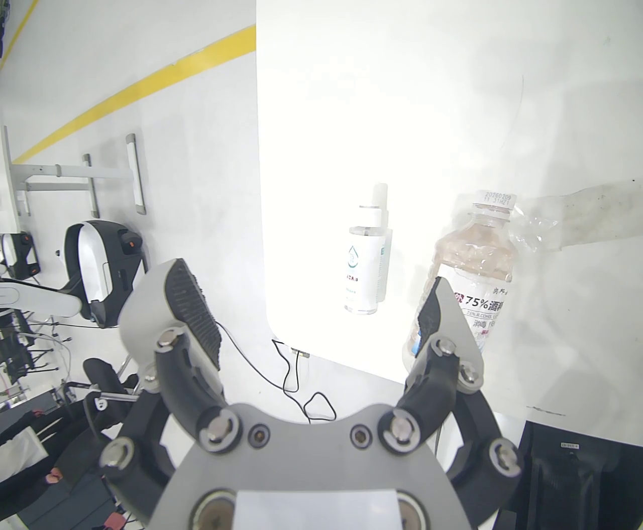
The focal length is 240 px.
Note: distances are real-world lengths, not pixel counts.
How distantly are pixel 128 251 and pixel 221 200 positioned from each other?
861 mm

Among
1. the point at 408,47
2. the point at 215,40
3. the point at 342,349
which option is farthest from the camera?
the point at 215,40

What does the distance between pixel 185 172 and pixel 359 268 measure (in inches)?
53.82

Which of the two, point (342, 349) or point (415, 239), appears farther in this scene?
point (342, 349)

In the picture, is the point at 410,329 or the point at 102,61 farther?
the point at 102,61

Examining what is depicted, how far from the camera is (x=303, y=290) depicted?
339 mm

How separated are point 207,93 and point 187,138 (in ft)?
0.81

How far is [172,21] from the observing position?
110.4cm

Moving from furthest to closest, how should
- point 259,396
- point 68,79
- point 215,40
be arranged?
point 68,79 > point 259,396 > point 215,40

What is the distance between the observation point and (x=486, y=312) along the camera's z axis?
0.620 feet

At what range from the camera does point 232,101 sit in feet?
3.48

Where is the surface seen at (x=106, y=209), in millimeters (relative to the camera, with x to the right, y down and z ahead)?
(-1570, -440, 1744)

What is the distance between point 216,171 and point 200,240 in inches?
15.34

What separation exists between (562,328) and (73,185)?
2701 millimetres

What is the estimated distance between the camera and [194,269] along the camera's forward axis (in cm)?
140.9

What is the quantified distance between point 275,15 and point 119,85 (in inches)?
71.98

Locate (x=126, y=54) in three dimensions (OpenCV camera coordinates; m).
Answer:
(-1.120, -1.276, 1.306)

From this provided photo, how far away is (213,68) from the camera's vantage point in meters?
1.06

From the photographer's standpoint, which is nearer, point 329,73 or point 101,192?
point 329,73

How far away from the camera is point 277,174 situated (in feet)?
1.03

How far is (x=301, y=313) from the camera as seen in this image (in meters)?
0.35

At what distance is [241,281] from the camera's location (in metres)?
1.25

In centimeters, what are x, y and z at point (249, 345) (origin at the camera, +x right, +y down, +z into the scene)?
(-35.2, 43.0, 132.9)
